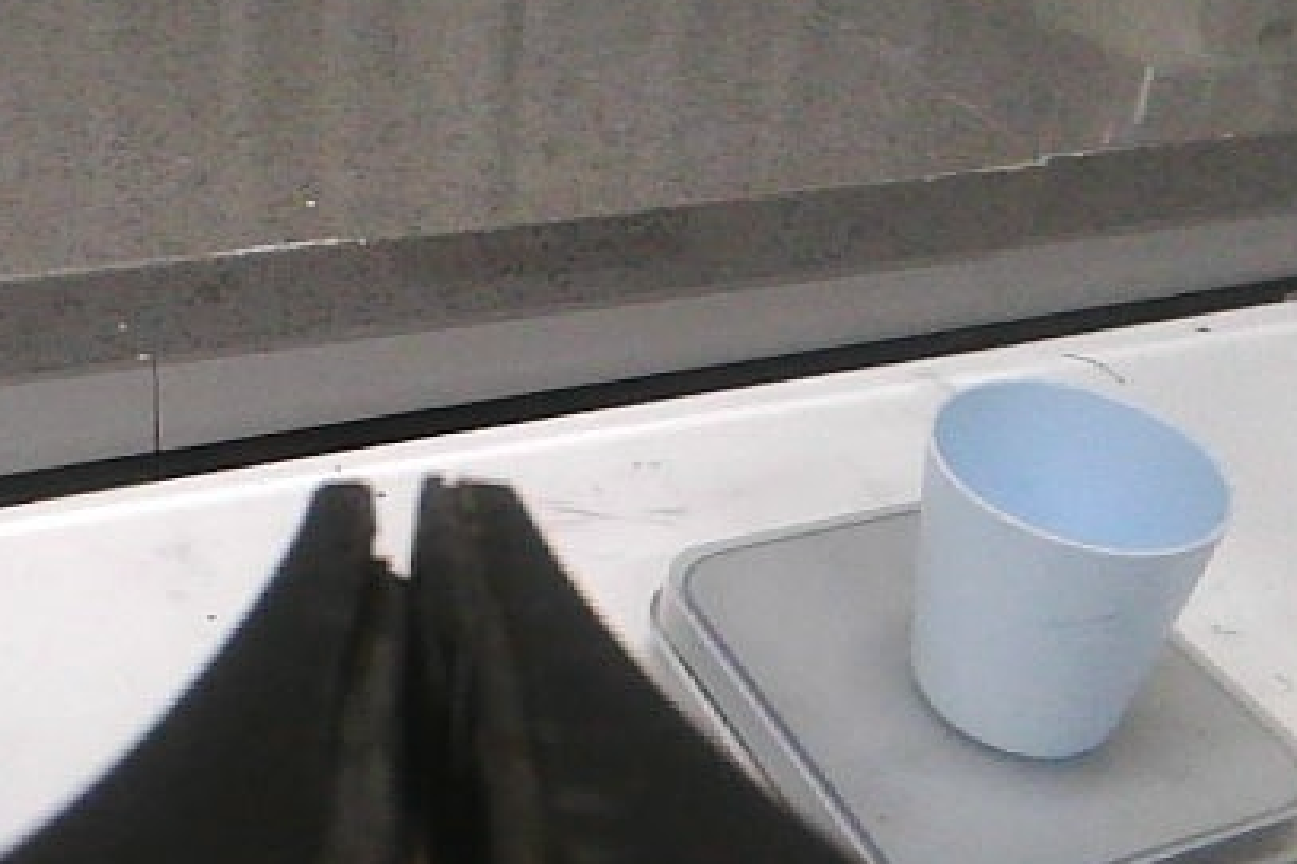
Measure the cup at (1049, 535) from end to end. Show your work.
Real size ≈ 10.2 cm
Edge pixels: (955, 725), (1117, 400)
Size in pixels = √((1117 − 955)² + (725 − 400)²) = 363 px
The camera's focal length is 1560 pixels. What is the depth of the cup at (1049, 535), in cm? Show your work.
Distance from the camera = focal length × real size ÷ size in pixels = 1560 × 10.2 ÷ 363 = 43.8 cm
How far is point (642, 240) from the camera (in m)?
0.608
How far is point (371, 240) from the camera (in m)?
0.571
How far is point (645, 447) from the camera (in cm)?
62.6
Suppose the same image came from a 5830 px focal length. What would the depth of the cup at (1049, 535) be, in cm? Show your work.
Distance from the camera = focal length × real size ÷ size in pixels = 5830 × 10.2 ÷ 363 = 163.8 cm
